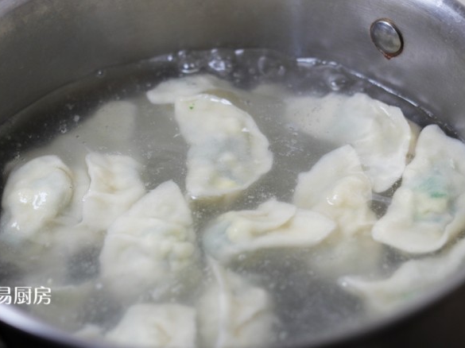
1. From this vantage point, how far off is the white dumpling at [418, 271]? (in cm) Tell me briefly.
Somewhere near 54.0 centimeters.
2. Camera distance of the metal rivet on pot at [386, 37]? (in cm) Answer in a sentence.
The camera is 64.0 centimeters from the metal rivet on pot at [386, 37].
3. Give me the range from the camera to the spot at [141, 223]. (in cm) Tell me briefly.
Maybe 56.5 centimeters.
4. If I'm looking through this camera, how far away is the spot at [93, 284]? (in cm) Answer in a sentence.
The camera is 54.4 centimeters from the spot at [93, 284].
